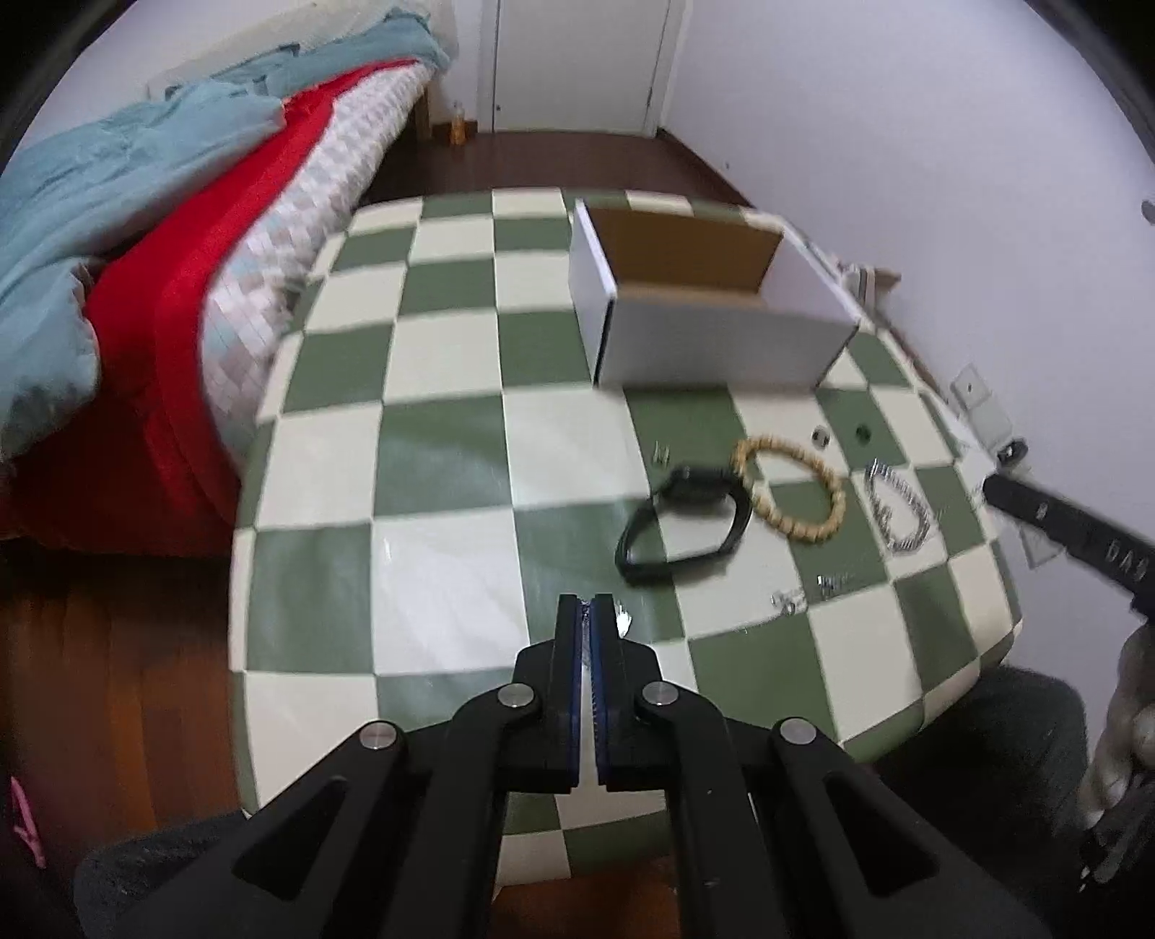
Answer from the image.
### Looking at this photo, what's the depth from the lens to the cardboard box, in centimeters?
23.2 cm.

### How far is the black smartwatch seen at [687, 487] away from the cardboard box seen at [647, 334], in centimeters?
8.7 cm.

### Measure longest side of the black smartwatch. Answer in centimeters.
7.4 cm.

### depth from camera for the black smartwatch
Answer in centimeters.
21.6 cm.

